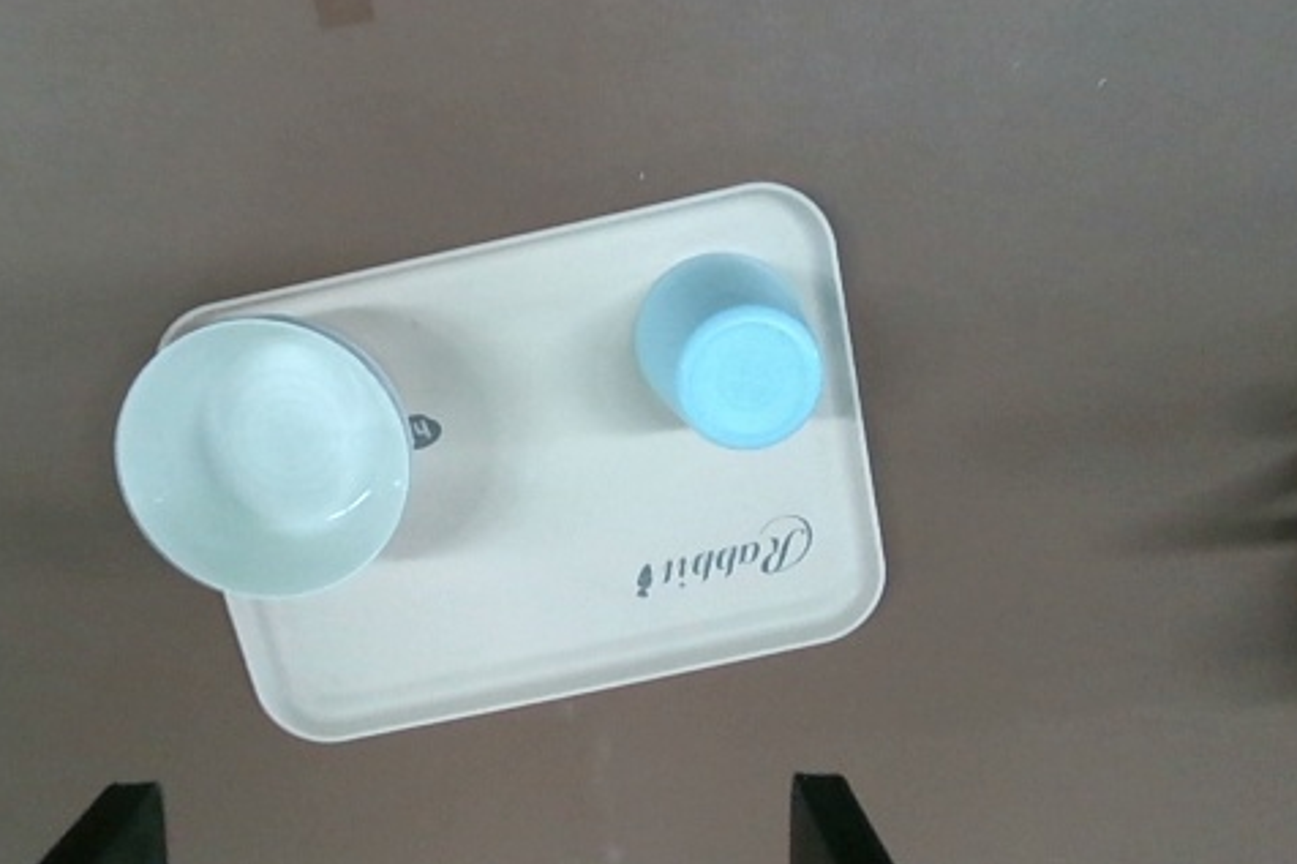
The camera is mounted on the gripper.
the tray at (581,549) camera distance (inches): 20
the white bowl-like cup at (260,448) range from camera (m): 0.47
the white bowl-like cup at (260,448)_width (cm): 12
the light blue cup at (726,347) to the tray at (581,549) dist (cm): 15
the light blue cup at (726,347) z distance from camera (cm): 39
